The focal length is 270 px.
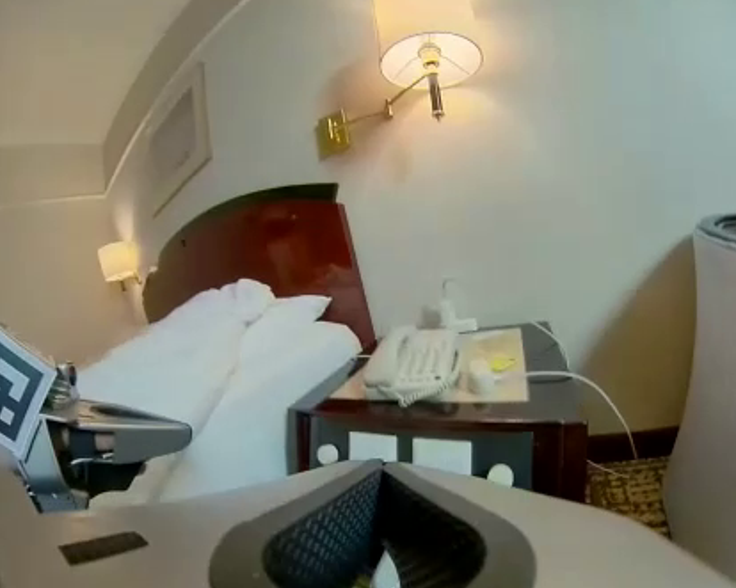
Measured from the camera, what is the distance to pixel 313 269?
3.070 ft

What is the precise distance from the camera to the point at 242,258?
1.103 m

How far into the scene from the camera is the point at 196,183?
1.223 meters

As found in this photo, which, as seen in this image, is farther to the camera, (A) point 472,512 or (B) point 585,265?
(B) point 585,265

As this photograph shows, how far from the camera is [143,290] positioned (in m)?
1.809

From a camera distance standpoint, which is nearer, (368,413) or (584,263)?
(368,413)

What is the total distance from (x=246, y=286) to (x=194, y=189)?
2.944ft

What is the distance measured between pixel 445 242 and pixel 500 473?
599 millimetres

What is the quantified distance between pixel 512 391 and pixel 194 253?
1.522 metres

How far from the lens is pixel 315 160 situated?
2.899ft

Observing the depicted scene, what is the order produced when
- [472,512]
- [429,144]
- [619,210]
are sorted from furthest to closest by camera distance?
1. [429,144]
2. [619,210]
3. [472,512]

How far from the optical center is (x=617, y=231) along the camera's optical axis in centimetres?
52.1

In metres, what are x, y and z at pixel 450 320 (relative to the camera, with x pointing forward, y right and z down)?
(0.704, 0.224, 0.071)

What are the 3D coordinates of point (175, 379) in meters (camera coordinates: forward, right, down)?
(0.381, -0.323, 0.134)

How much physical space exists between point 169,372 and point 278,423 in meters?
0.239

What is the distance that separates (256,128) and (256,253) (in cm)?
51.0

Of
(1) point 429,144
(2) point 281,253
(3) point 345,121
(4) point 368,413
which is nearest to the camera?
(4) point 368,413

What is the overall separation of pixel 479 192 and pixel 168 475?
2.888 feet

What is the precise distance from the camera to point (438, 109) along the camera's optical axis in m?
0.565

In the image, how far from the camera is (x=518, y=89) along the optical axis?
569 mm

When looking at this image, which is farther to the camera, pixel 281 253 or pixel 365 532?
pixel 281 253

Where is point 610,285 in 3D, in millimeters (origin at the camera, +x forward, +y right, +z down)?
(548, 623, -39)

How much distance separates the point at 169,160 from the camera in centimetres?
133.0
